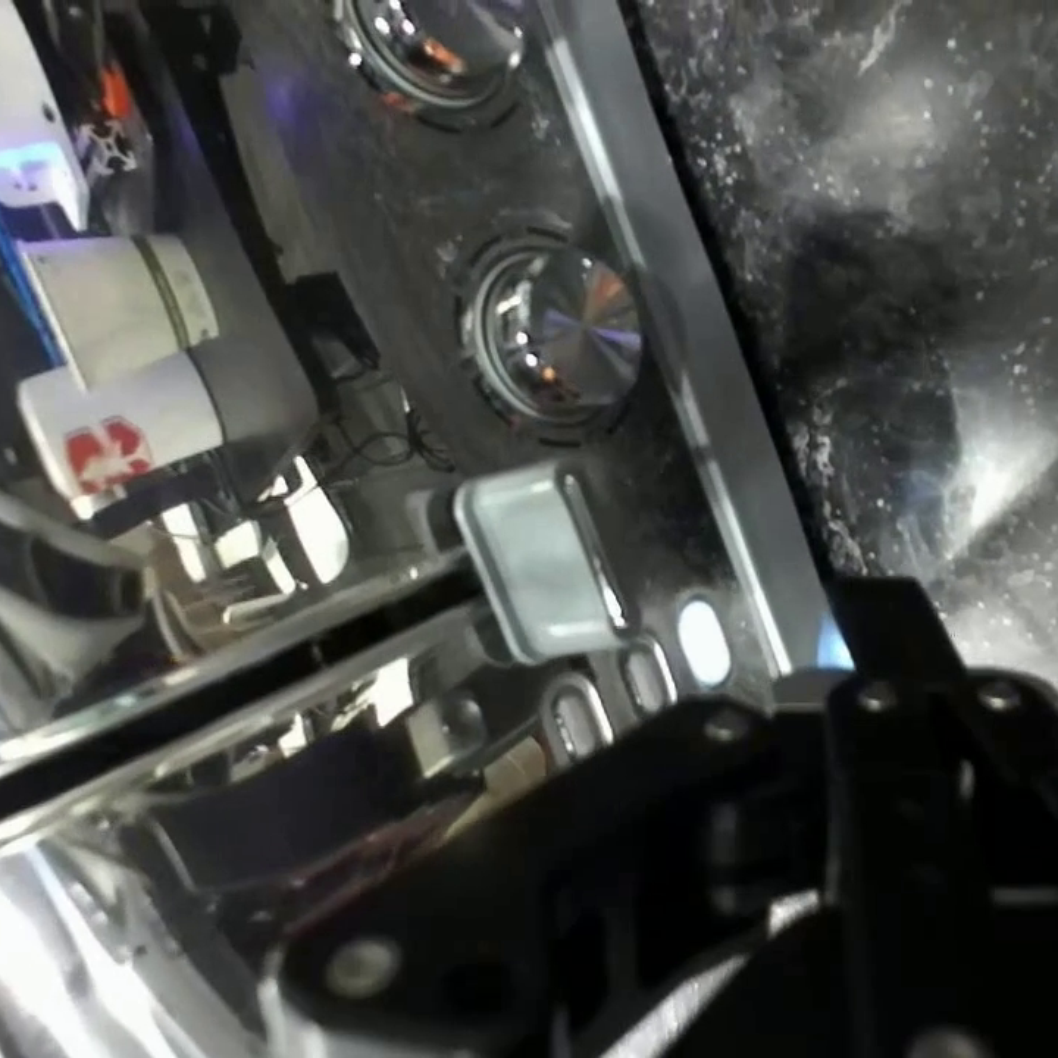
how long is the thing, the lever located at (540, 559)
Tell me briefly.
Maybe 0.030 m.
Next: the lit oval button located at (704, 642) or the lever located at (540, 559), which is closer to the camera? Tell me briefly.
The lever, by the look of it.
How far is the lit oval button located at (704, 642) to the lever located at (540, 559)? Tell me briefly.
My estimate is 0.052 m.
